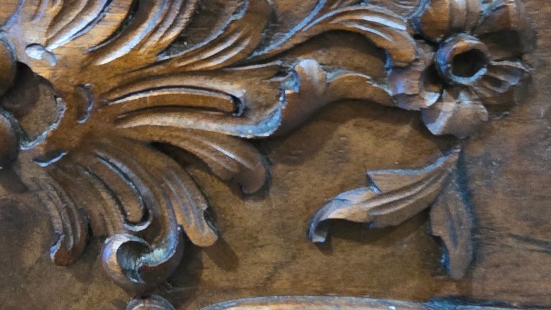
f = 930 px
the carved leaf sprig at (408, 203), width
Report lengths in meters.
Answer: 0.036 meters.
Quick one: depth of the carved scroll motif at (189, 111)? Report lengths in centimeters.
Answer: 23.3 centimeters.
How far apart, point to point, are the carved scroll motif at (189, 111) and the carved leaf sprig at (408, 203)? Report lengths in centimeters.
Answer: 6.0 centimeters.
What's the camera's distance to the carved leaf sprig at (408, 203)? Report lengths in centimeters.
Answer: 23.5 centimeters.
